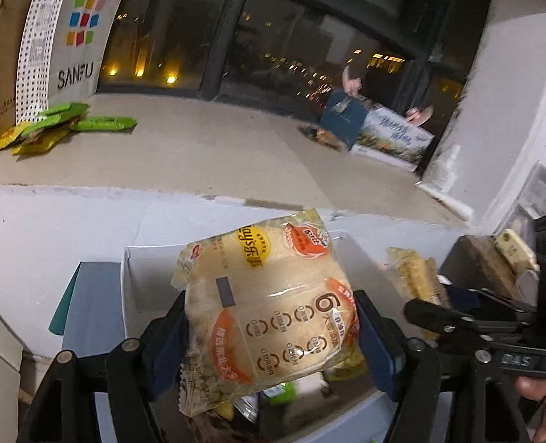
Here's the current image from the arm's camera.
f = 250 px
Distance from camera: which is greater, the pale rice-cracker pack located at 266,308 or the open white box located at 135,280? Between the pale rice-cracker pack located at 266,308 and the open white box located at 135,280, the object deeper in the scene is the open white box.
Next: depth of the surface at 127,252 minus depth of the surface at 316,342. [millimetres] From the camera, the surface at 127,252 is more distant than the surface at 316,342 by 116 mm.
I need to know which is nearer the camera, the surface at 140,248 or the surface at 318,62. From the camera's viewpoint, the closer of the surface at 140,248 and the surface at 318,62 is the surface at 140,248.
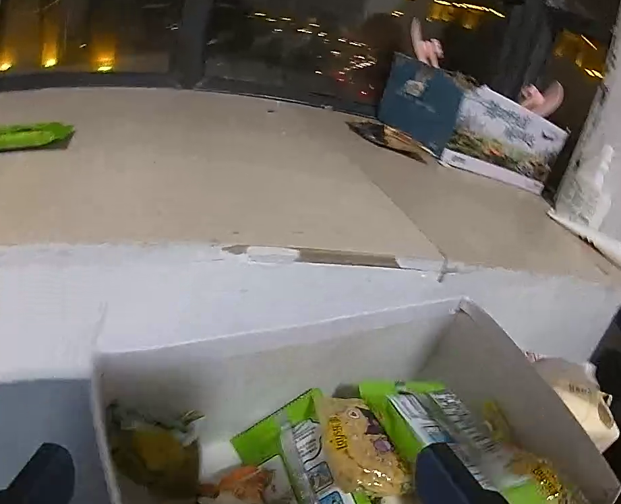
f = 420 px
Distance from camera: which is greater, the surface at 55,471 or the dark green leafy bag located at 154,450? Between the surface at 55,471 and the dark green leafy bag located at 154,450, the object deeper in the scene is the dark green leafy bag located at 154,450.
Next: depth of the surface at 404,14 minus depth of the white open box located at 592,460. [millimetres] From the camera, the surface at 404,14 is more distant than the white open box located at 592,460 by 536 mm.
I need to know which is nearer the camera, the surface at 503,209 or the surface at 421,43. From the camera's viewpoint, the closer of the surface at 503,209 and the surface at 421,43 is the surface at 503,209.
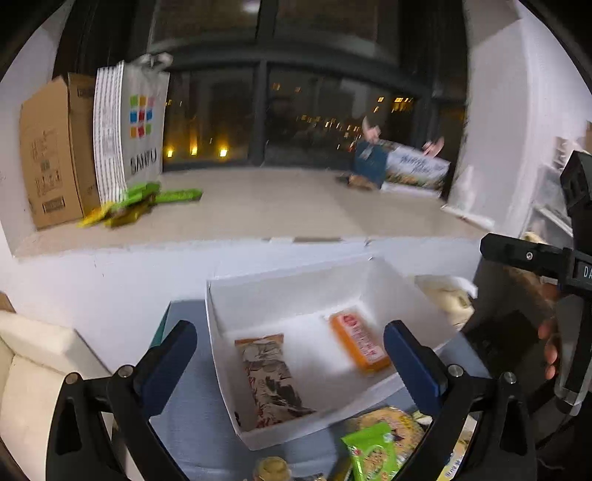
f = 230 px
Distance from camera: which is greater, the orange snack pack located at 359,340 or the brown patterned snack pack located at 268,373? Between the orange snack pack located at 359,340 and the brown patterned snack pack located at 268,373, the object deeper in the scene is the orange snack pack.
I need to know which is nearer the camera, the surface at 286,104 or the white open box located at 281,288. From the camera's viewpoint, the closer of the surface at 286,104 and the white open box located at 281,288 is the white open box located at 281,288.
